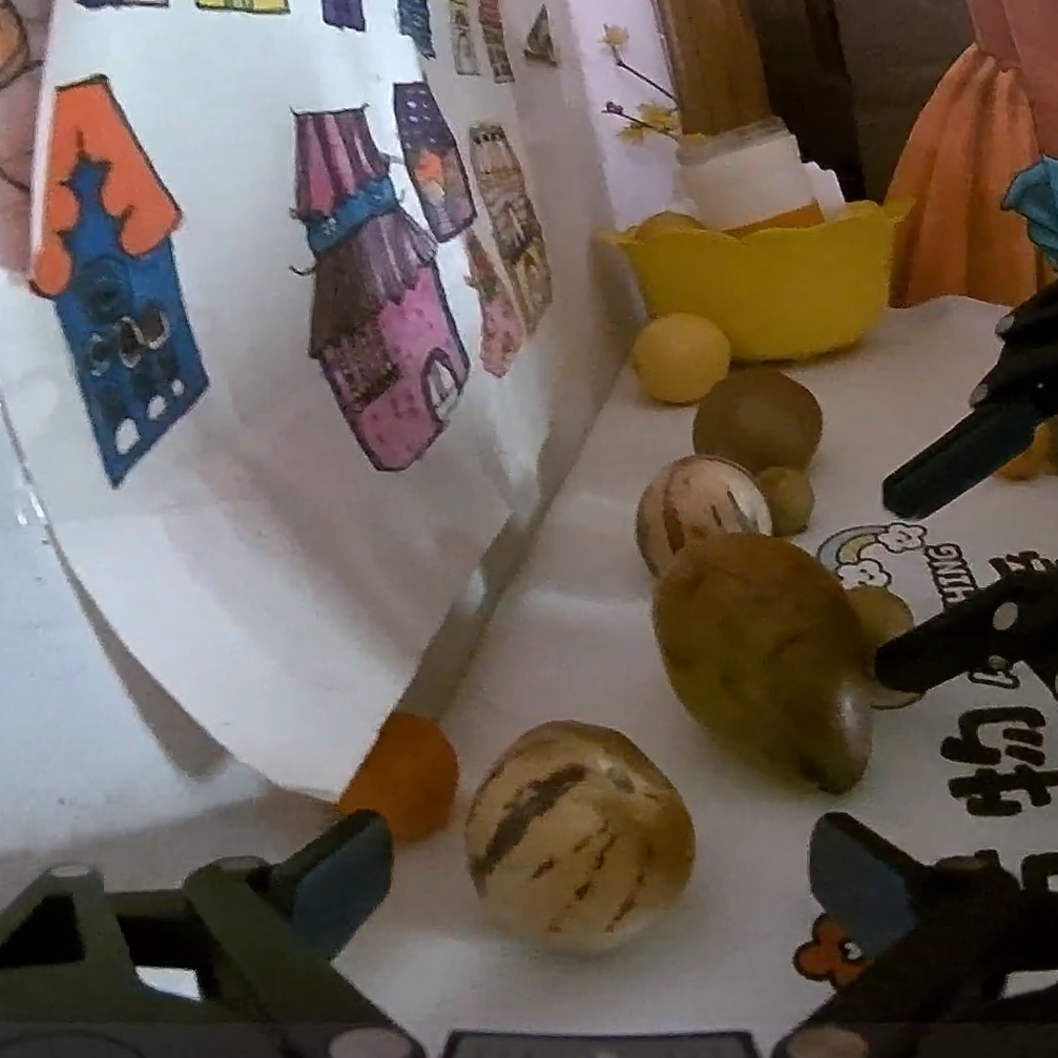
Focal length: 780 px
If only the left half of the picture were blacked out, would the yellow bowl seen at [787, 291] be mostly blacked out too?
no
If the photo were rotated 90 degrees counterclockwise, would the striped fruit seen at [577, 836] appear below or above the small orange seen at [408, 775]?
above
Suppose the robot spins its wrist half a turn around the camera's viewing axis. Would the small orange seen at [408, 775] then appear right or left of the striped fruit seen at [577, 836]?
right
